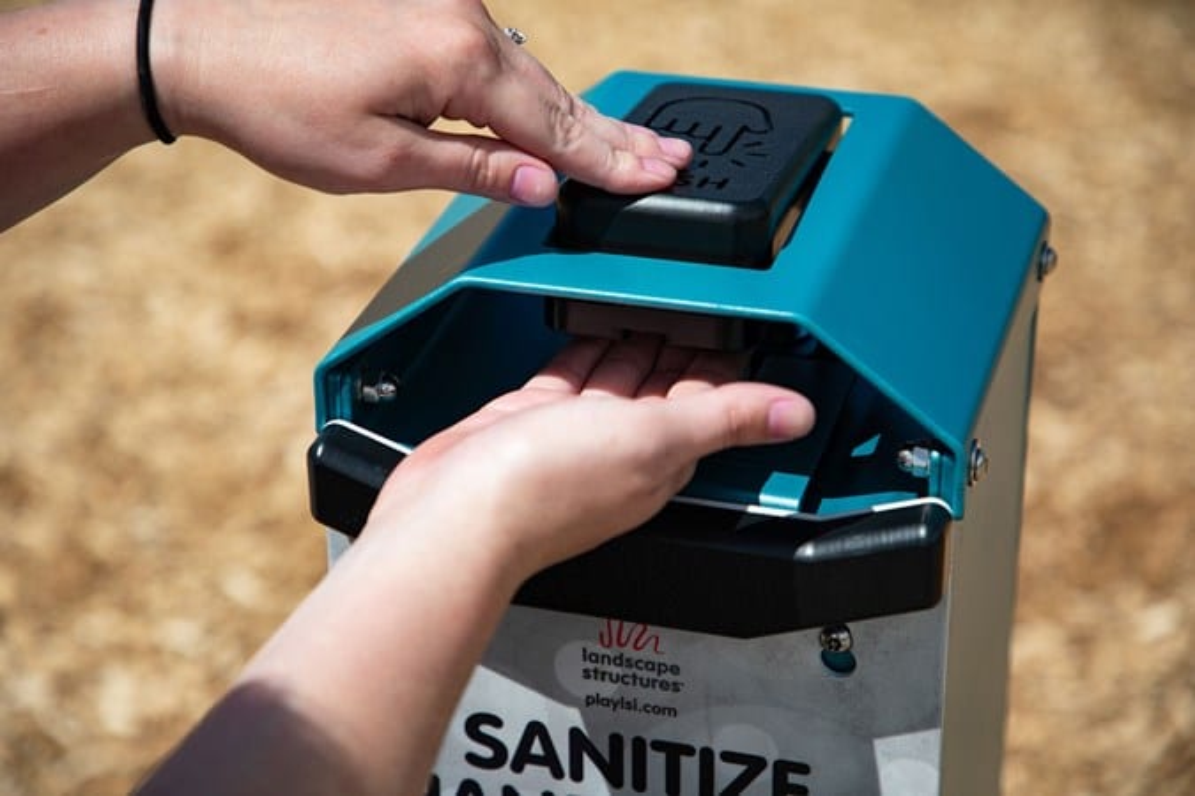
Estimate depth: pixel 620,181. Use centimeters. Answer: about 98.6 centimeters
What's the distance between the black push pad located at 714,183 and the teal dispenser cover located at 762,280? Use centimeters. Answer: about 5.6 centimeters
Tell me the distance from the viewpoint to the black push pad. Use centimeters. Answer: about 100.1 centimeters
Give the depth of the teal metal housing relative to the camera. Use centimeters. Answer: about 97.0 centimeters
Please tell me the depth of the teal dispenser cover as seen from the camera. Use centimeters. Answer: about 96.6 centimeters
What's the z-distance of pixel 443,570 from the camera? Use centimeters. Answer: about 85.8 centimeters
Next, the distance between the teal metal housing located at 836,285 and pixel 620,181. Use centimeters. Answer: about 9.4 centimeters
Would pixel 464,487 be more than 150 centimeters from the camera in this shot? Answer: no
